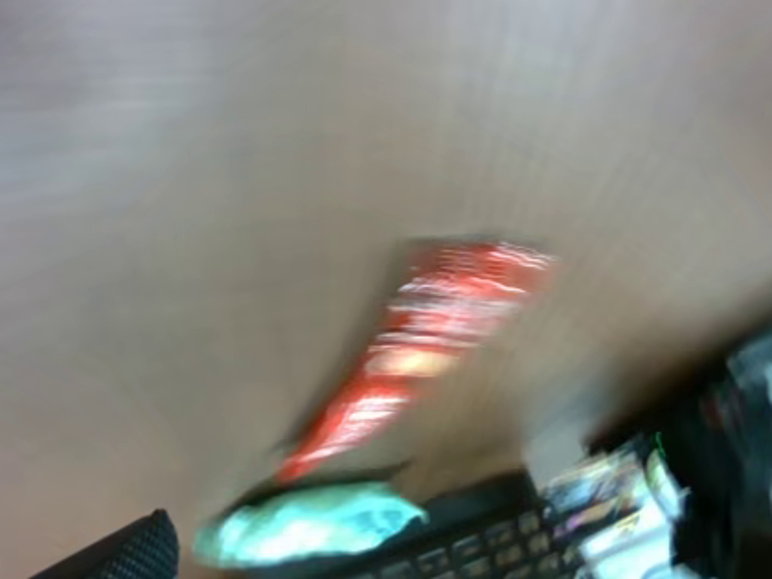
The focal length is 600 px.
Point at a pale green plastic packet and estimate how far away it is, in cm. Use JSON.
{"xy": [326, 521], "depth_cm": 32.7}
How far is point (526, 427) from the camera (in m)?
0.426
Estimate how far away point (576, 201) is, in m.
0.165
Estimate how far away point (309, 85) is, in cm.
9.7
